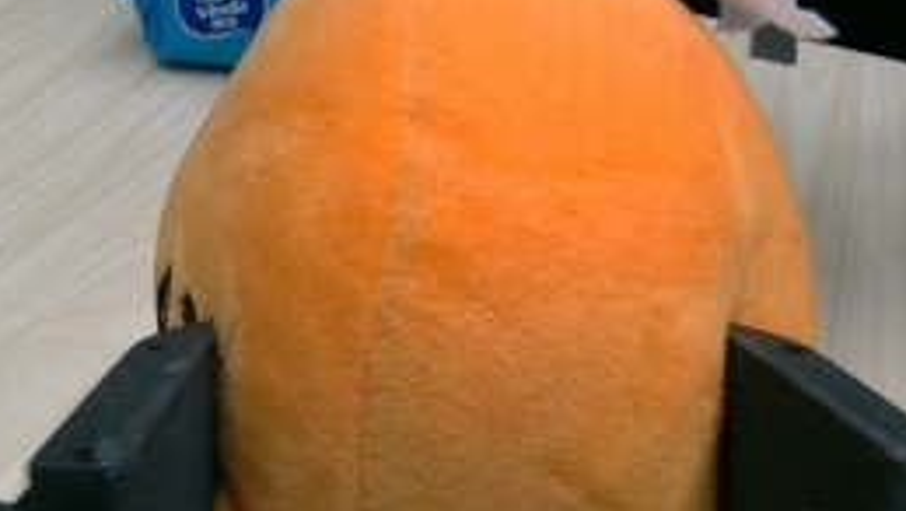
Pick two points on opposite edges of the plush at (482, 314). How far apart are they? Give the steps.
True size ~ 7.1 cm
Edge pixels: (170, 198), (717, 401)
Size in the image = sqrt((717 - 170)**2 + (401 - 198)**2) = 583 px
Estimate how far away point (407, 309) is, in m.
0.076
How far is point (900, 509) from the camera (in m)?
0.065
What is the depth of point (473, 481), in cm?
7.6
